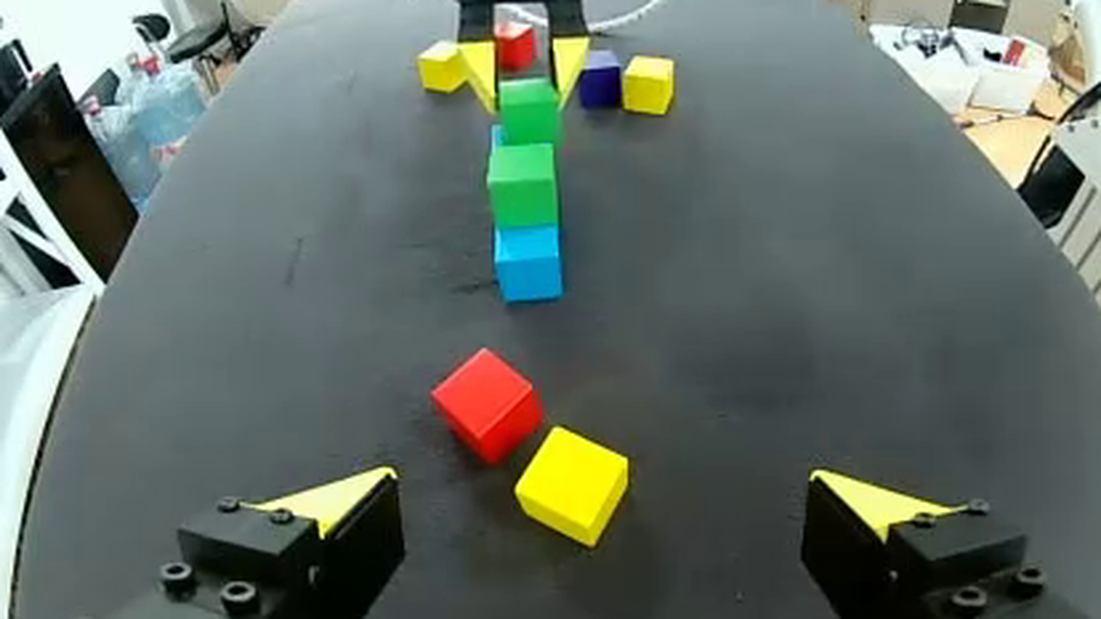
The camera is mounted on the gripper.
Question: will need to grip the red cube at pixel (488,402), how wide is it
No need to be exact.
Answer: Roughly 39 millimeters

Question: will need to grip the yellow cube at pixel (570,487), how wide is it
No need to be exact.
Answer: Roughly 35 millimeters

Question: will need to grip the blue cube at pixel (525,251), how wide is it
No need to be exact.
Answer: Roughly 31 millimeters

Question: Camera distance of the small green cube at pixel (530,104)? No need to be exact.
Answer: Roughly 274 millimeters

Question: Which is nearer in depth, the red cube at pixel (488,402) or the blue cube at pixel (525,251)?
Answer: The red cube

